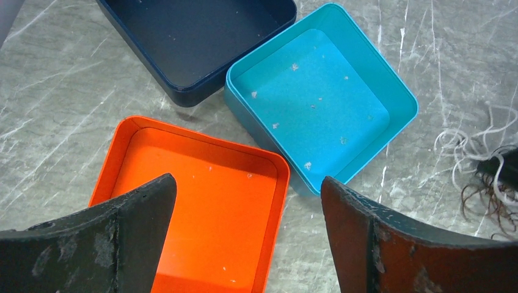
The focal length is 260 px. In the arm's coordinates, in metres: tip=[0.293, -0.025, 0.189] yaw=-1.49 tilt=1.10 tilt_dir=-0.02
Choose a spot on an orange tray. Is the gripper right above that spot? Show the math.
Orange tray: at (231, 175)
Going straight down, the gripper lands at: (223, 191)
Gap right in the picture ≈ 0.008 m
Gap up in the picture ≈ 0.020 m
Picture right, in the arm's axes = (cos(yaw), sin(yaw)) = (cos(-1.49), sin(-1.49)) = (0.081, -0.997)
Picture up, in the arm's axes = (-sin(yaw), cos(yaw)) = (0.997, 0.081)
Move = gap right × picture right + gap up × picture up = 0.008 × (0.081, -0.997) + 0.020 × (0.997, 0.081) = (0.021, -0.006) m
Target = tip + move = (0.293, -0.025) + (0.021, -0.006) = (0.314, -0.031) m
Distance to move = √(0.021² + (-0.006)²) = 0.022 m
Lined up (within 0.02 m)? 0.022 ≥ 0.02, so no
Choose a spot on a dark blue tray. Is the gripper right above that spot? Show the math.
Dark blue tray: at (187, 36)
Going straight down, the gripper lands at: (223, 191)
Gap right in the picture ≈ -0.056 m
Gap up in the picture ≈ 0.199 m
Picture right, in the arm's axes = (cos(yaw), sin(yaw)) = (cos(-1.49), sin(-1.49)) = (0.081, -0.997)
Picture up, in the arm's axes = (-sin(yaw), cos(yaw)) = (0.997, 0.081)
Move = gap right × picture right + gap up × picture up = -0.056 × (0.081, -0.997) + 0.199 × (0.997, 0.081) = (0.194, 0.072) m
Target = tip + move = (0.293, -0.025) + (0.194, 0.072) = (0.487, 0.047) m
Distance to move = √(0.194² + 0.072²) = 0.207 m
Lined up (within 0.02 m)? 0.207 ≥ 0.02, so no
